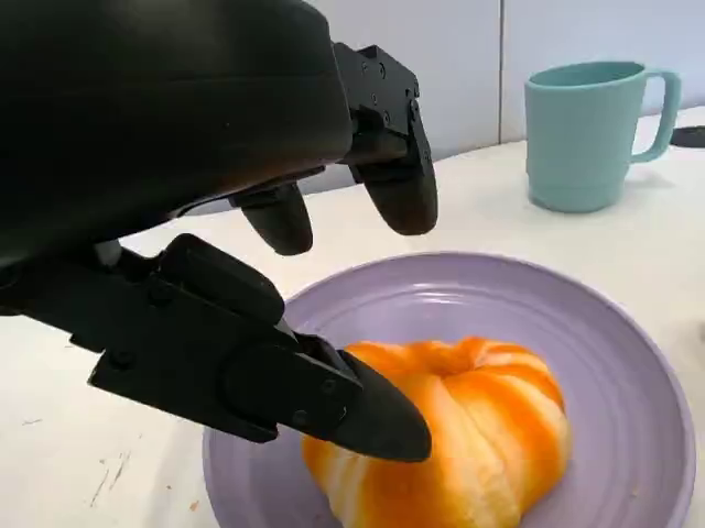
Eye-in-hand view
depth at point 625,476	6.5 in
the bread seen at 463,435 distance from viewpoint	5.5 in
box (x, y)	Not found
